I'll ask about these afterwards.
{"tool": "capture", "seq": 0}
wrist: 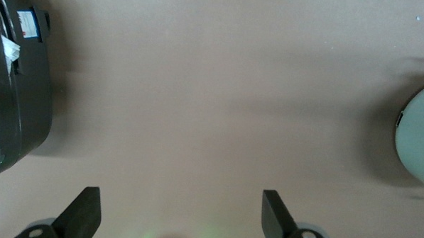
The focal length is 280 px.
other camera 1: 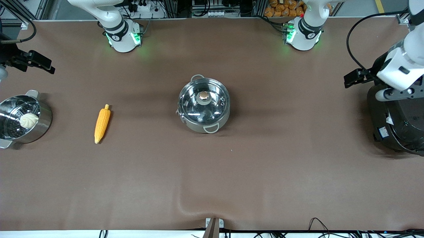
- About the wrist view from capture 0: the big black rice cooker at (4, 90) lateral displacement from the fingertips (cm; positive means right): -30.5
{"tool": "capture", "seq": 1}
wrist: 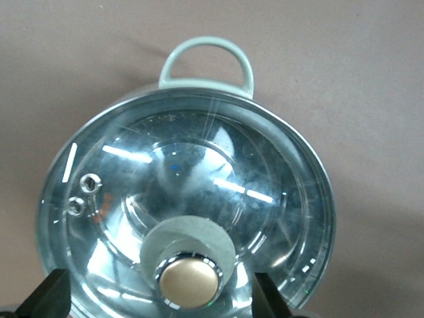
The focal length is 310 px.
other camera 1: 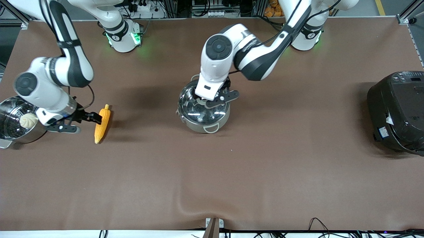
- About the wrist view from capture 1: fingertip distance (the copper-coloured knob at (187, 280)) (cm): 3.1
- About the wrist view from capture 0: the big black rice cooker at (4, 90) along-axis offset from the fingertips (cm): 28.2
